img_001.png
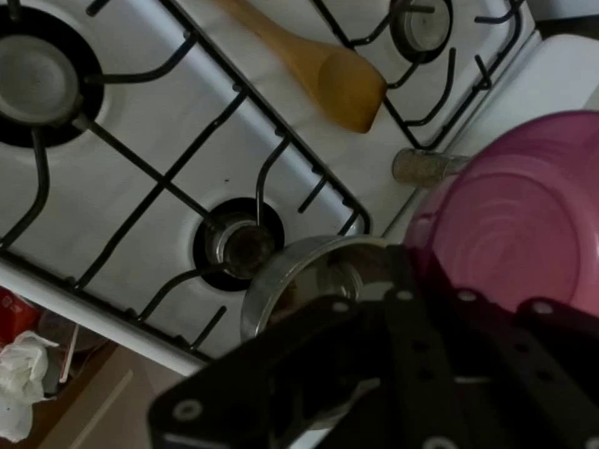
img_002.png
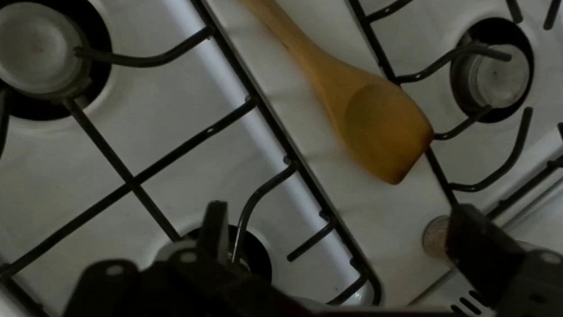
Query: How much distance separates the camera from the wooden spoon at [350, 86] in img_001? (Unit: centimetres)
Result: 45.2
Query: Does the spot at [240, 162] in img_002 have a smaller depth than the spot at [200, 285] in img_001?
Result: Yes
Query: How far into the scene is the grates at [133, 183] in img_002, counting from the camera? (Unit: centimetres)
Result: 27.3
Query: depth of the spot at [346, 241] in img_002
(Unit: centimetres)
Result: 36.3
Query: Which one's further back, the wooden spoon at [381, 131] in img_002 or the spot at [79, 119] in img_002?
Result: wooden spoon at [381, 131] in img_002
